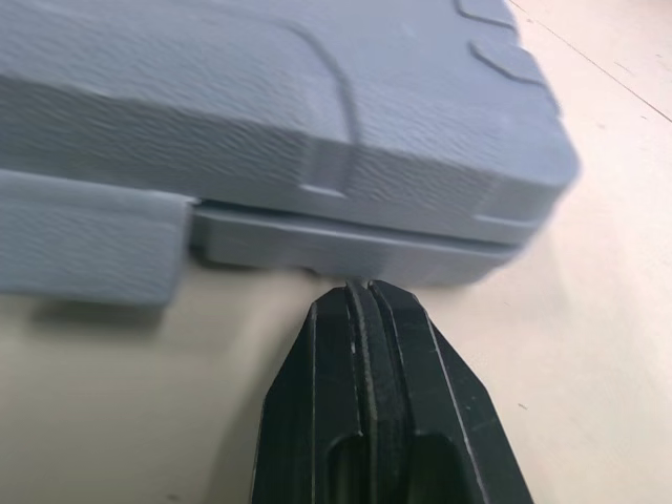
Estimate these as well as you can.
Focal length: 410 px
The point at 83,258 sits 2.5 in from the camera.
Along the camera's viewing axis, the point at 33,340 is 2.9 in out.
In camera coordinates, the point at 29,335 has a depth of 2.9 in.
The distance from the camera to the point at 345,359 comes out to 2.6 in.
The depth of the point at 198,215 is 2.8 in.
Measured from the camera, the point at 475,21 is 4.1 in away.
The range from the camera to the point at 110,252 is 2.6 in.
